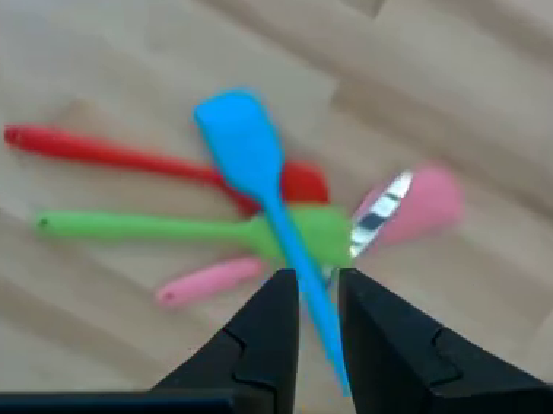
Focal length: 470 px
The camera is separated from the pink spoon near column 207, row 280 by 315 millimetres.
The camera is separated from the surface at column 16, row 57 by 300 millimetres.
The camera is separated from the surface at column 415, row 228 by 304 millimetres.
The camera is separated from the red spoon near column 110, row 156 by 302 millimetres.
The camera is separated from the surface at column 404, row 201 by 301 millimetres.
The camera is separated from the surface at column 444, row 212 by 301 millimetres.
